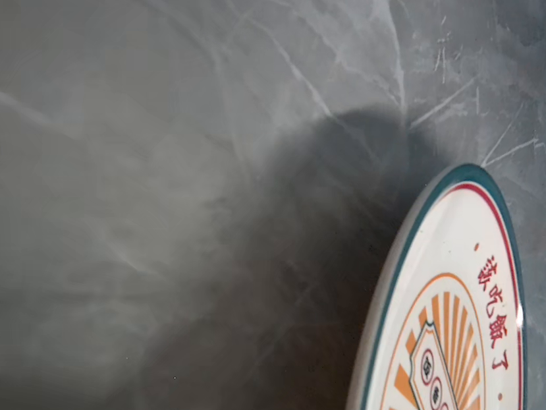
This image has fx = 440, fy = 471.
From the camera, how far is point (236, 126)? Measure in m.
approx. 0.109 metres
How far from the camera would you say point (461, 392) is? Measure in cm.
approx. 16.2 centimetres
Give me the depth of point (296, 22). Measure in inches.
approx. 4.8 inches
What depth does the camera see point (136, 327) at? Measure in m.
approx. 0.090 metres
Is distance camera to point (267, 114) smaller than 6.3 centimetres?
no
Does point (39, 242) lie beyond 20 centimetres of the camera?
no
